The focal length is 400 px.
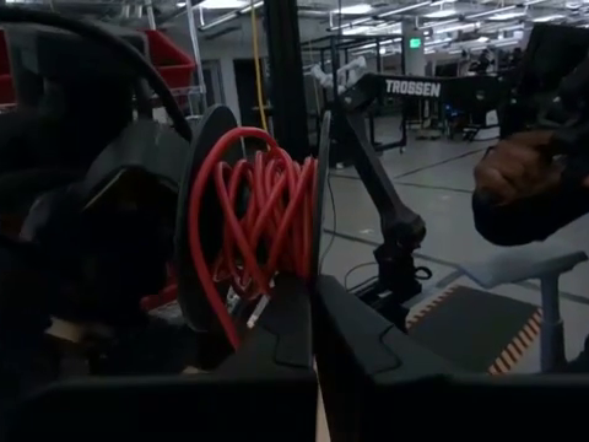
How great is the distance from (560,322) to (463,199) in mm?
3205

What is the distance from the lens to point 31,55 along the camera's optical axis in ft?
0.584

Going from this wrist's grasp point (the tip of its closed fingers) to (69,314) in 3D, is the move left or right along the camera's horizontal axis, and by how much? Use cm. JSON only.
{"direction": "left", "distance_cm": 9.7}

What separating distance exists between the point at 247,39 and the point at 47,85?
536.6 cm

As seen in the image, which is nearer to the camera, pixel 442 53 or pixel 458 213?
pixel 458 213

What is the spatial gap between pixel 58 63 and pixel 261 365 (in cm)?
18.8

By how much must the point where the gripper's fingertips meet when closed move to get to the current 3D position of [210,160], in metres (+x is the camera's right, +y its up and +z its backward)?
(-0.030, 0.038, -0.005)

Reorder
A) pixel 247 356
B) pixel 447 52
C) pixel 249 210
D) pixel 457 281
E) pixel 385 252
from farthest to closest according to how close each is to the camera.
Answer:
1. pixel 447 52
2. pixel 457 281
3. pixel 385 252
4. pixel 249 210
5. pixel 247 356

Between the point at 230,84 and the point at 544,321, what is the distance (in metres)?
4.823

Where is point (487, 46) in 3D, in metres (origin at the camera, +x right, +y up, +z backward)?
(2.205, 1.999, -4.612)

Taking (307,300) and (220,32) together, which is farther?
(220,32)

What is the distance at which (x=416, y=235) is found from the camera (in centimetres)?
73.8

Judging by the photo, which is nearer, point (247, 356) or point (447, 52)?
point (247, 356)

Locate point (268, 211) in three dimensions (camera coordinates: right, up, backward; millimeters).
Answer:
(-7, 2, -107)

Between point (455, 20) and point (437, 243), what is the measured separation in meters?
3.046

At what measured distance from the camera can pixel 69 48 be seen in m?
0.181

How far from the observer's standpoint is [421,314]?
81.11 inches

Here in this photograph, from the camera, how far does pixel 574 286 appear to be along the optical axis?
2210 mm

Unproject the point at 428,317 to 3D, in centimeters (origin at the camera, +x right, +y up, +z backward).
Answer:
(67.8, -48.8, -203.1)

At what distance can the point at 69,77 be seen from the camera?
186 mm

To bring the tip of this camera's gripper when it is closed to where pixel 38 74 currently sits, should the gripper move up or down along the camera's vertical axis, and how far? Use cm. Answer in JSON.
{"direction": "up", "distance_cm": 8.9}

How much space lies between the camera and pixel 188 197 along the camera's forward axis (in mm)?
110

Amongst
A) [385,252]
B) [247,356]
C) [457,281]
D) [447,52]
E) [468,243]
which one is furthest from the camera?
[447,52]

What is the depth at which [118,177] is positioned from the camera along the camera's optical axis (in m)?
0.156

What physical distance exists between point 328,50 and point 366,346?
5.067m

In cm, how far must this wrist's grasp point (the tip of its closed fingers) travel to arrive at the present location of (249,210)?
2.9

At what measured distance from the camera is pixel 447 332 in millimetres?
1901
